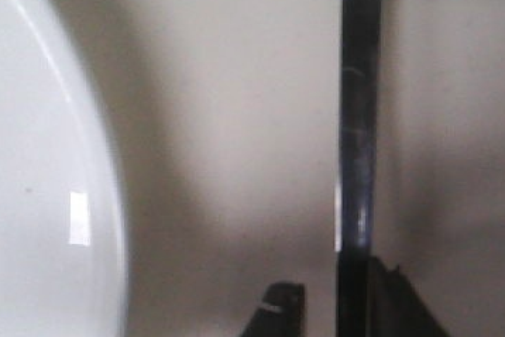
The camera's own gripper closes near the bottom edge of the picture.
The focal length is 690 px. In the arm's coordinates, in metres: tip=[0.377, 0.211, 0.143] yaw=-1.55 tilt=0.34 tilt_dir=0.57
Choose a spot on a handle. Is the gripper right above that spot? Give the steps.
Handle: pixel (360, 75)
Where the gripper would land: (360, 303)
Gap right in the image: about 0.001 m
Gap up in the image: about 0.043 m
Image right, in the arm's axes = (cos(yaw), sin(yaw)) = (cos(-1.55), sin(-1.55)) = (0.021, -1.000)
Image up, in the arm's axes = (-sin(yaw), cos(yaw)) = (1.000, 0.021)
Move = gap right * image right + gap up * image up = 0.001 * (0.021, -1.000) + 0.043 * (1.000, 0.021) = (0.043, 0.000) m
New position = tip + move = (0.377, 0.211) + (0.043, 0.000) = (0.420, 0.211) m
Length of the move = sqrt(0.043^2 + 0.000^2) = 0.043 m
Lined up (within 0.02 m)? 0.043 >= 0.02, so no
